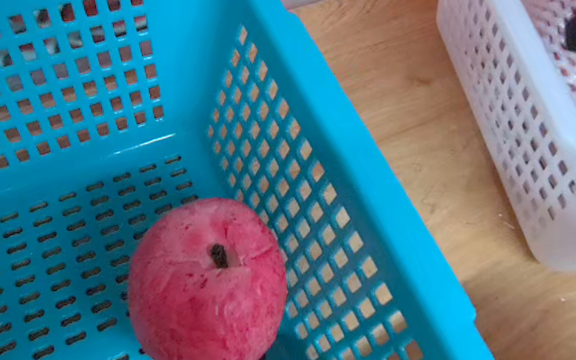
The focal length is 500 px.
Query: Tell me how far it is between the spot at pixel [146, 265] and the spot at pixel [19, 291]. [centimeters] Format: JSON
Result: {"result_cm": 9.2}
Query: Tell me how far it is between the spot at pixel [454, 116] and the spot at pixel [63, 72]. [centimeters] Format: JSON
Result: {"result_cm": 24.7}
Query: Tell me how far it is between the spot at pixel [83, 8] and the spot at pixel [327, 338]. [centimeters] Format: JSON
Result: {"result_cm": 17.7}
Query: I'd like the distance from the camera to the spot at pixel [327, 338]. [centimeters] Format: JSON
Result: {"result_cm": 22.4}
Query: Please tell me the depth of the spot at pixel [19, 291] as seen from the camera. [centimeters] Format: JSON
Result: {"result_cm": 24.5}
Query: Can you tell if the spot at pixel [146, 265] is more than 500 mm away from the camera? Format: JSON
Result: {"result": false}
